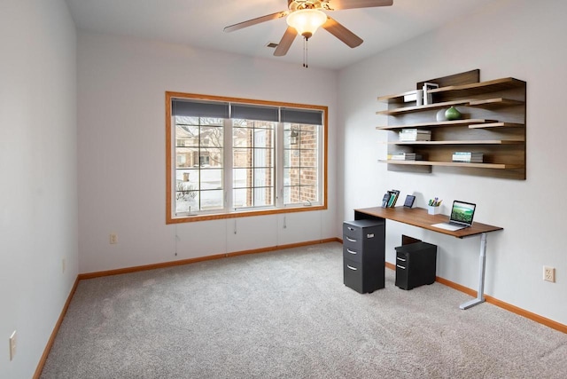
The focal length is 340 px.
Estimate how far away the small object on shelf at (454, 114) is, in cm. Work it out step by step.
Opposite edges: (444, 114), (462, 114)
Real span ≈ 16.8 cm
Apparent span = 462 − 444 = 18 px
Depth = focal length × real span / apparent span = 340 × 16.8 / 18 = 317.3 cm
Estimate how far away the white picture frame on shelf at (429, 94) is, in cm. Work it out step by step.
Opposite edges: (430, 82), (430, 104)
Real span ≈ 22.5 cm
Apparent span = 104 − 82 = 22 px
Depth = focal length × real span / apparent span = 340 × 22.5 / 22 = 347.7 cm
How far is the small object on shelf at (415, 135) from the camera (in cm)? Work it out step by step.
Opposite edges: (398, 135), (431, 135)
Real span ≈ 35.1 cm
Apparent span = 431 − 398 = 33 px
Depth = focal length × real span / apparent span = 340 × 35.1 / 33 = 361.6 cm
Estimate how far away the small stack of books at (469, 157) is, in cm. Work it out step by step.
Opposite edges: (451, 156), (483, 158)
Real span ≈ 29.3 cm
Apparent span = √((483 − 451)² + (158 − 156)²) = 32 px
Depth = focal length × real span / apparent span = 340 × 29.3 / 32 = 311.3 cm
